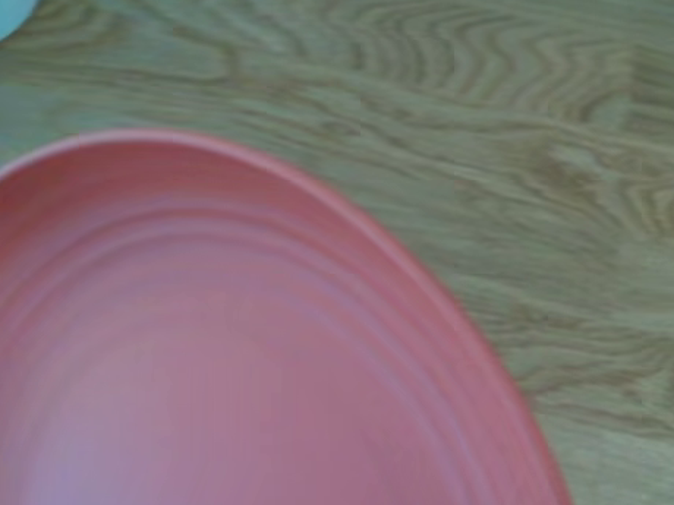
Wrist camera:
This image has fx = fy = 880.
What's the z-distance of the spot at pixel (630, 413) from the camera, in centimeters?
41.6 centimeters

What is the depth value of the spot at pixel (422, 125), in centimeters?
44.4 centimeters

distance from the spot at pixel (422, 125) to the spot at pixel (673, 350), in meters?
0.167 meters

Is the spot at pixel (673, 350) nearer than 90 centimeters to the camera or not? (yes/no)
Yes

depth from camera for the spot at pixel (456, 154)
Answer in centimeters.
44.1 centimeters

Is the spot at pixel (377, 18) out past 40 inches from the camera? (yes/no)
No

